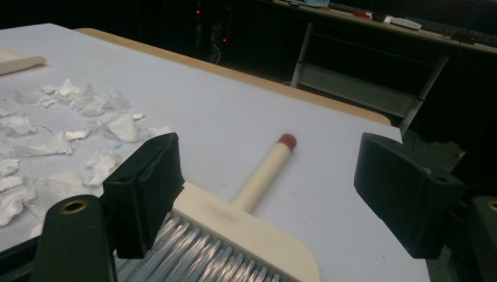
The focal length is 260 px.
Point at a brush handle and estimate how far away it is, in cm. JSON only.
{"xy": [252, 190], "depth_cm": 25.7}
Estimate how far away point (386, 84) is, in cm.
154.0
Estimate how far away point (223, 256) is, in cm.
19.9
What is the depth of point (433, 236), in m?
0.068
